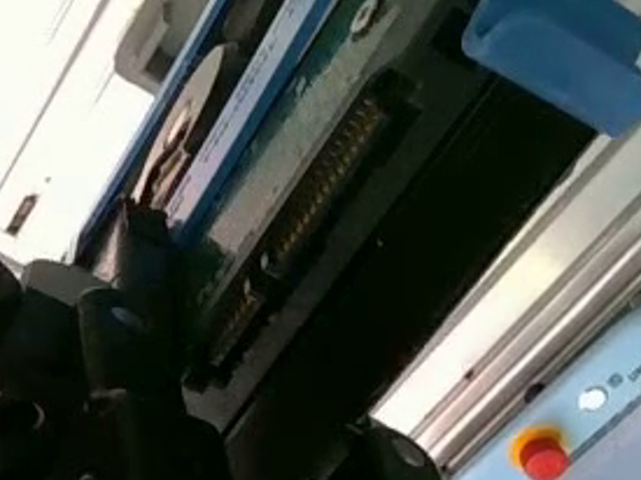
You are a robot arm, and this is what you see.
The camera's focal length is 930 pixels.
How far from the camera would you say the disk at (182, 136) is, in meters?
Looks like 0.193 m.

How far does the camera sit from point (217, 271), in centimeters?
The depth is 13.6 cm.

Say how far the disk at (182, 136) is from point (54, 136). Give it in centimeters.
About 38.8 cm apart.

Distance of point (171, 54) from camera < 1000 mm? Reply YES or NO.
YES

